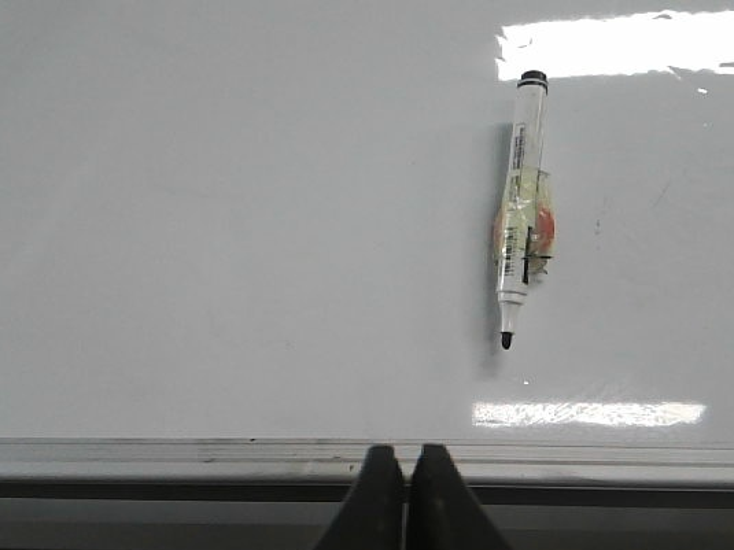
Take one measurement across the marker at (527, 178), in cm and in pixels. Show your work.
Real size ≈ 12.5 cm
Endpoints: (518, 314), (535, 72)
Apparent size = √((535 − 518)² + (314 − 72)²) = 243 px
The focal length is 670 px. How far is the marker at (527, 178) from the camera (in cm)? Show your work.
Distance from the camera = focal length × real size ÷ apparent size = 670 × 12.5 ÷ 243 = 34.5 cm
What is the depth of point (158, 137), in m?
0.361
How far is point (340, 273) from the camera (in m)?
0.340
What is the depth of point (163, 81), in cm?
37.0
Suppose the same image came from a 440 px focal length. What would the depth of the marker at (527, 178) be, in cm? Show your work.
Distance from the camera = focal length × real size ÷ apparent size = 440 × 12.5 ÷ 243 = 22.6 cm
